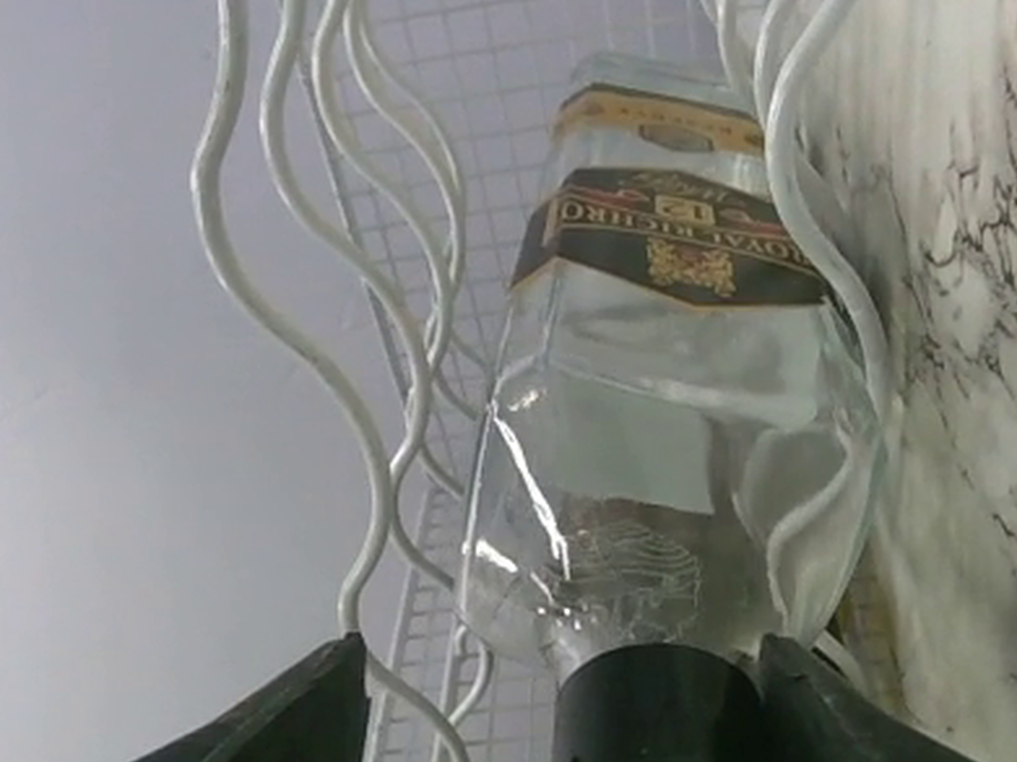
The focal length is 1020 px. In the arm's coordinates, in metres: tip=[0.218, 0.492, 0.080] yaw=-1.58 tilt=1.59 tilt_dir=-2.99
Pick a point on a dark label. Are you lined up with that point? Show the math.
Dark label: pixel (690, 240)
Where the gripper would land if lowered straight down: (681, 658)
Gap right in the image ≈ 0.005 m
Gap up in the image ≈ -0.088 m (as if seen from straight overhead; perspective puts the point's pixel above the landing spot)
Image right, in the arm's axes = (cos(yaw), sin(yaw)) = (cos(-1.58), sin(-1.58)) = (-0.009, -1.000)
Image up, in the arm's axes = (-sin(yaw), cos(yaw)) = (1.000, -0.009)
Move = gap right × image right + gap up × image up = 0.005 × (-0.009, -1.000) + (-0.088) × (1.000, -0.009) = (-0.088, -0.004) m
Target = tip + move = (0.218, 0.492) + (-0.088, -0.004) = (0.130, 0.488) m
Length of the move = √((-0.088)² + (-0.004)²) = 0.088 m
Lined up (within 0.02 m)? 0.088 ≥ 0.02, so no
